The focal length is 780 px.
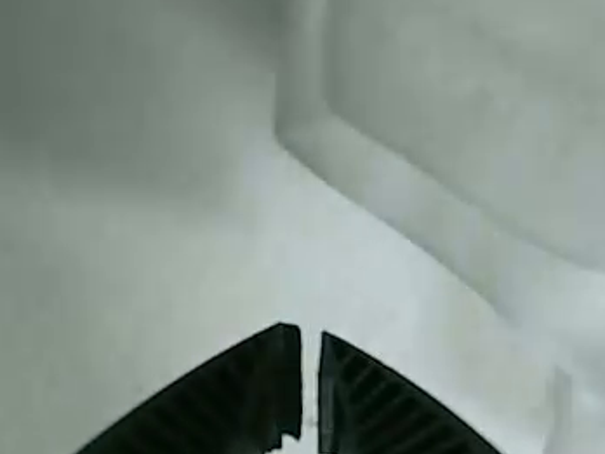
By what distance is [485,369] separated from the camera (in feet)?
0.501

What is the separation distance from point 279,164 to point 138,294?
41 millimetres

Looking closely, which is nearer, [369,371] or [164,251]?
[369,371]

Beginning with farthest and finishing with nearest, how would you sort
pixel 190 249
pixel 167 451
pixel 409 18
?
pixel 190 249 → pixel 409 18 → pixel 167 451

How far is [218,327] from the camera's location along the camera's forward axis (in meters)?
0.157

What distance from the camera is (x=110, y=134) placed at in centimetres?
13.9

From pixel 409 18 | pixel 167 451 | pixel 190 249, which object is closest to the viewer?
pixel 167 451

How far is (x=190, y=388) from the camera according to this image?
11.4 centimetres

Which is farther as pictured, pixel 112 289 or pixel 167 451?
pixel 112 289

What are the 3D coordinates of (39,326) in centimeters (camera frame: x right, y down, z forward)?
(-5.4, 2.0, 16.3)

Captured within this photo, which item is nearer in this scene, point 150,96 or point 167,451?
point 167,451

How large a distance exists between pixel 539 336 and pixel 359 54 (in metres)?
0.064

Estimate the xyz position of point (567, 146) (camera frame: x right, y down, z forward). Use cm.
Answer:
(4.4, -1.3, 12.8)

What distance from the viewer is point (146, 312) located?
157mm

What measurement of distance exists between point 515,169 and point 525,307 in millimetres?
28

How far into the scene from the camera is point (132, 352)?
16.3cm

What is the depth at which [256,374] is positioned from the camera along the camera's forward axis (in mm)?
118

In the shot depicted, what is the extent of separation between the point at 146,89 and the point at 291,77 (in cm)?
2.5

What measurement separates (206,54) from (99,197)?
0.035m

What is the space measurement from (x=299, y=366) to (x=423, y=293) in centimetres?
3.0

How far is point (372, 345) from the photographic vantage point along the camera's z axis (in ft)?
0.505

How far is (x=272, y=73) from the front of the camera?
129 millimetres

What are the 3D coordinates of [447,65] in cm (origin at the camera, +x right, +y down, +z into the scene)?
(2.3, -2.6, 12.4)
